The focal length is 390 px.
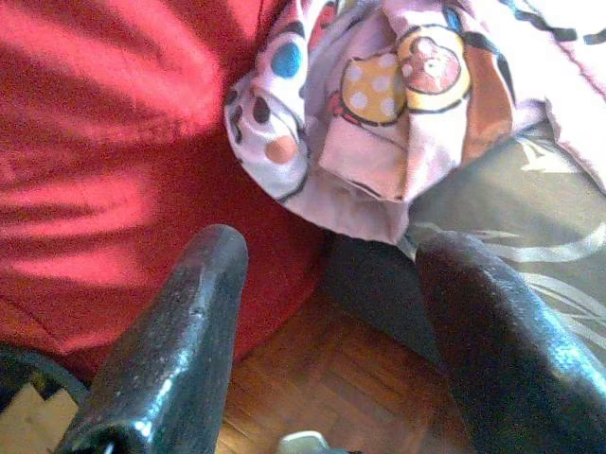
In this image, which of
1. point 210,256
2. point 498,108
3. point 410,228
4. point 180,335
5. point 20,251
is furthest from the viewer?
point 410,228

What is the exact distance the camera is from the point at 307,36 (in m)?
0.318

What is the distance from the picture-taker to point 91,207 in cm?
27.6

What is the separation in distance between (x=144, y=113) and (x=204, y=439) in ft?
0.757

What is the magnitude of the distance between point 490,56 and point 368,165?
0.415ft

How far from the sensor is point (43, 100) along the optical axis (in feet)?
0.623

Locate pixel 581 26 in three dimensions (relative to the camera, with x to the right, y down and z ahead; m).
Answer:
(0.242, -0.173, 0.327)

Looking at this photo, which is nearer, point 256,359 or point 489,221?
point 489,221

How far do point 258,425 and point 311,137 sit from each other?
458 mm

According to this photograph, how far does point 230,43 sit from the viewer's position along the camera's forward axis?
0.979 ft

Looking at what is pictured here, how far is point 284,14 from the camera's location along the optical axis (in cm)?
32.6

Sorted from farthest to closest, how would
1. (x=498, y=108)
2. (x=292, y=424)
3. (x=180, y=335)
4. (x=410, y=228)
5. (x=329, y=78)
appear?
(x=292, y=424) → (x=410, y=228) → (x=329, y=78) → (x=498, y=108) → (x=180, y=335)

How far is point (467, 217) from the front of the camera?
0.379 metres

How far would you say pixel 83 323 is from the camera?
1.146ft

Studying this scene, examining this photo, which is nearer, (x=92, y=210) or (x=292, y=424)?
(x=92, y=210)

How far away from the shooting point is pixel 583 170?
0.325 m

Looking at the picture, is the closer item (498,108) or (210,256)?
(210,256)

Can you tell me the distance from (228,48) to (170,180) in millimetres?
116

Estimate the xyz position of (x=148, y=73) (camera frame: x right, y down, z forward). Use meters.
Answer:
(-0.093, -0.093, 0.232)

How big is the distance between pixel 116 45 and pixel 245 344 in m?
0.498

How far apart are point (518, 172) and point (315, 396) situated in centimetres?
45.4

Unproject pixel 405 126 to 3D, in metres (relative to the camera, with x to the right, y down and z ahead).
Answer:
(0.083, -0.080, 0.309)

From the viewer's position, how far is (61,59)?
0.182 meters
